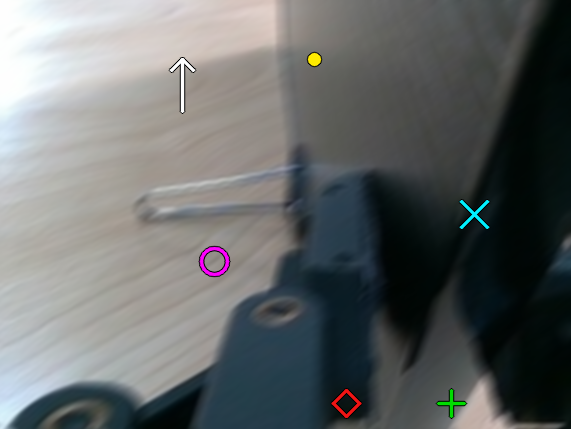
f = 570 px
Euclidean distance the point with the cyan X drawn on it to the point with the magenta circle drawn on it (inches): 8
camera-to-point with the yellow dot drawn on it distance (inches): 9
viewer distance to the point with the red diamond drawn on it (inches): 3
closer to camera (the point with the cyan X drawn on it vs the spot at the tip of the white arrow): point with the cyan X drawn on it
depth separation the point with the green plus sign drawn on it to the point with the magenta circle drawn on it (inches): 6
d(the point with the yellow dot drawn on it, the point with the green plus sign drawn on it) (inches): 6
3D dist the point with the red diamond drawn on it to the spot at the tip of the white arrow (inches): 11
